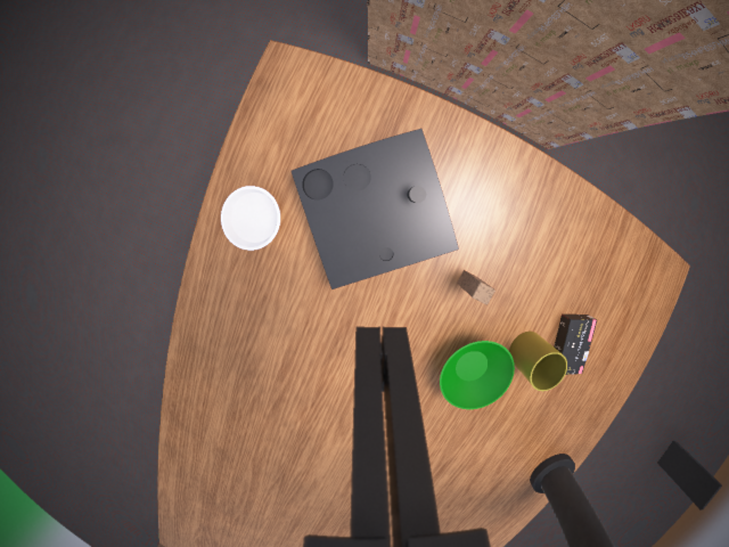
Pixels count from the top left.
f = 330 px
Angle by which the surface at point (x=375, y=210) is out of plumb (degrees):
90°
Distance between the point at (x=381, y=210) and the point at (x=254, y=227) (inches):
6 inches
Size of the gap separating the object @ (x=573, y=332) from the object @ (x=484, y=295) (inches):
6 inches
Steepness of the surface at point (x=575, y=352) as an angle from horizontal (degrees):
0°
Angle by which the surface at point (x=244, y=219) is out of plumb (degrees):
90°
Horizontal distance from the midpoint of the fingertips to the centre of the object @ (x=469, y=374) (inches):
8 inches
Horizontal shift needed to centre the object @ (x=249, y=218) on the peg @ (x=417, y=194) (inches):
8 inches
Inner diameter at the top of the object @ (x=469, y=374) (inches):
4 inches
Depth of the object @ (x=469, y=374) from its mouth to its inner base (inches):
1 inch
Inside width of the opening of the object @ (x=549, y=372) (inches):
2 inches
